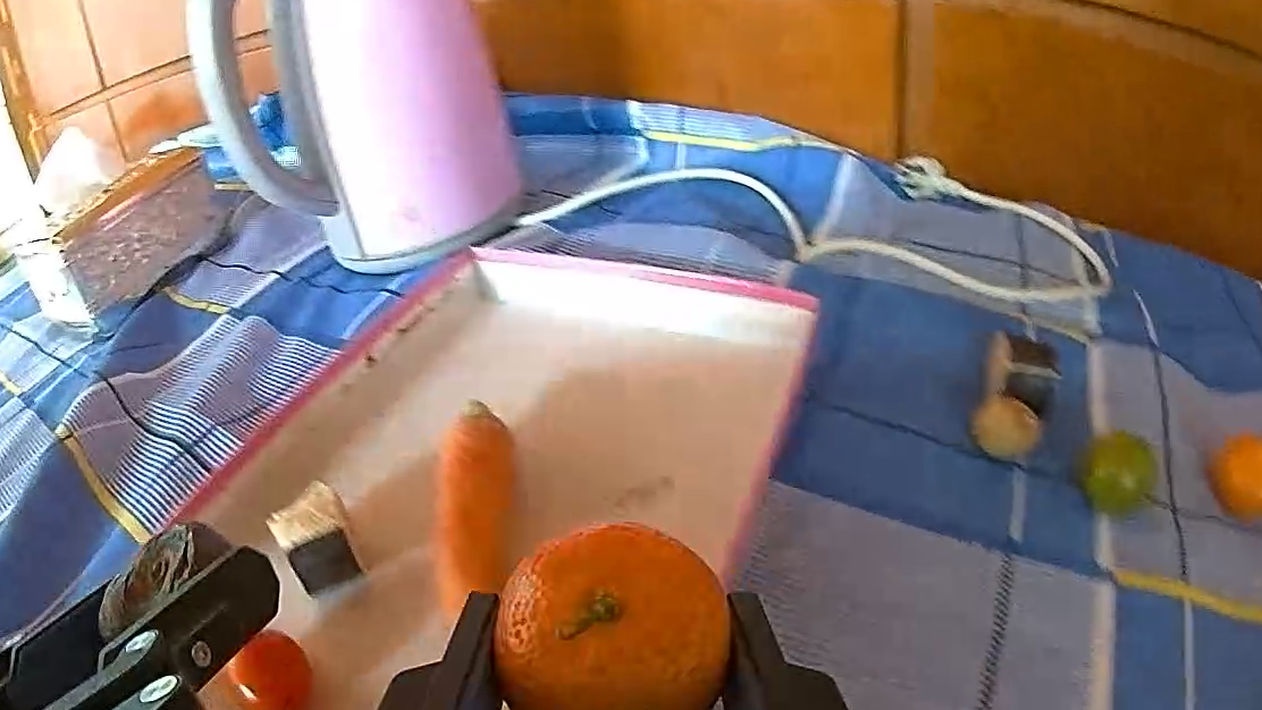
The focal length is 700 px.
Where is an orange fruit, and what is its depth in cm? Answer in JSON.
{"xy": [615, 626], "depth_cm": 9.6}
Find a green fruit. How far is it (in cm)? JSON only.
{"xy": [1120, 463], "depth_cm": 21.6}
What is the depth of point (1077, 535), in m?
0.22
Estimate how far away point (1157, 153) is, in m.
0.35
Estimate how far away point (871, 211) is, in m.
0.41
